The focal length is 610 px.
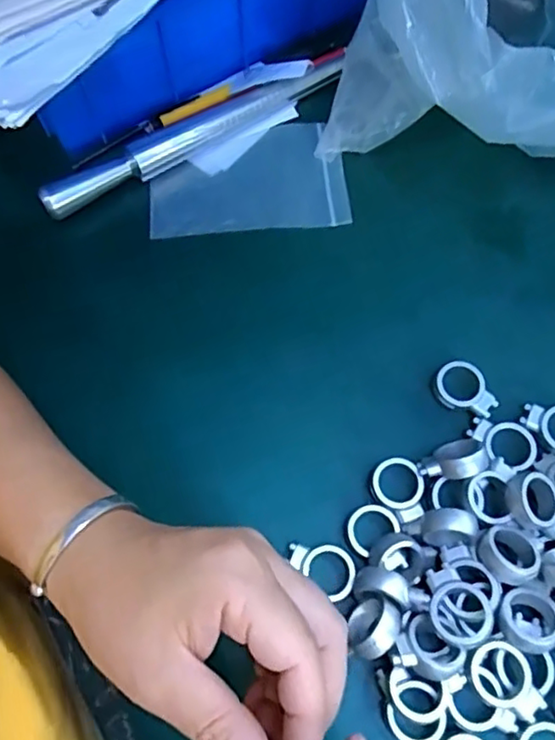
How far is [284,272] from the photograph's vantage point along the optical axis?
36.8 centimetres

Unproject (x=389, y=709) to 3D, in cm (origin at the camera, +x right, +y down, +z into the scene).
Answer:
(4.9, 14.9, 28.2)

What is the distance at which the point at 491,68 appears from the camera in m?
0.258

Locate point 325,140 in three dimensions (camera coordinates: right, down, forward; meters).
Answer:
(0.030, -0.150, 0.386)

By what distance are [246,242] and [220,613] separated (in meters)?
0.226

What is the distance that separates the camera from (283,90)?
39.0cm

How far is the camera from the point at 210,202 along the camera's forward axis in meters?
0.380

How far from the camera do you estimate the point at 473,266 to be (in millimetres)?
359

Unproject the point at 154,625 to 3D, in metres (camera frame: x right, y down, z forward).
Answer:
(-0.044, 0.088, 0.218)

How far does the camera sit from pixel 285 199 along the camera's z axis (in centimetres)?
37.8

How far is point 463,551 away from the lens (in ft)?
0.976

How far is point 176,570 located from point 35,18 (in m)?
0.283

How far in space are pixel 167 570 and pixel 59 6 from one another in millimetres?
288

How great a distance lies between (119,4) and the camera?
0.302m

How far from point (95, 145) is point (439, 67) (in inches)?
8.96

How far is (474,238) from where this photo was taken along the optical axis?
363 millimetres

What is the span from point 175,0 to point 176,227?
0.416ft

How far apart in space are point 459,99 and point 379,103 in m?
0.107
